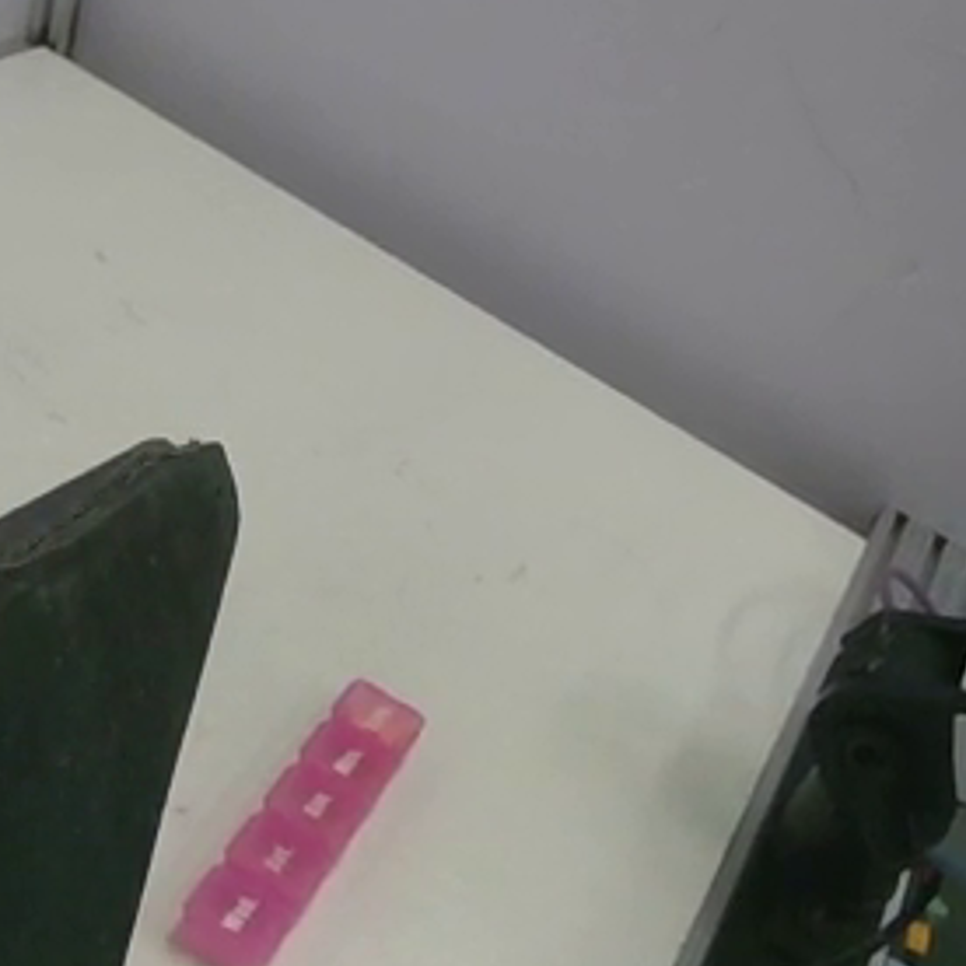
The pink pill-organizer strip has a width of 3.8 cm.
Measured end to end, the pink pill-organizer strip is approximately 14.1 cm.
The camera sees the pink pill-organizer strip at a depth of 52.7 cm.
